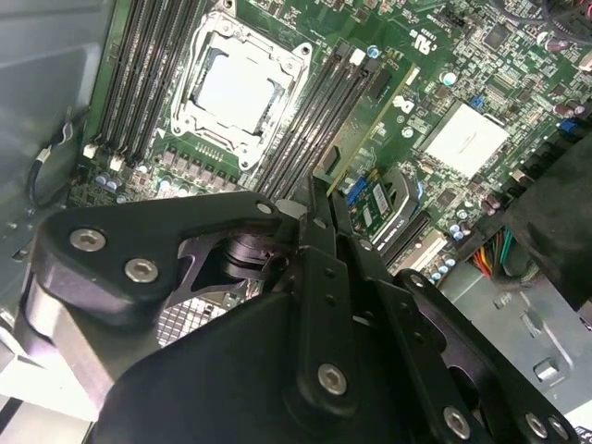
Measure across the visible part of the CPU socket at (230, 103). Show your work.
Actual size ≈ 8.1 cm
Edge pixels: (214, 143), (259, 34)
Apparent size = √((259 − 214)² + (143 − 34)²) = 118 px
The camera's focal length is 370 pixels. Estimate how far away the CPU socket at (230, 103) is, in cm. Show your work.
Depth = focal length × actual size / apparent size = 370 × 8.1 / 118 = 25.4 cm
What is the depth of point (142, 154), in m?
0.282
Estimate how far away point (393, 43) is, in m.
0.236
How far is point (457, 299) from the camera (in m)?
0.315
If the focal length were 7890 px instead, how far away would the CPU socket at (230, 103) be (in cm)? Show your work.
Depth = focal length × actual size / apparent size = 7890 × 8.1 / 118 = 541.6 cm
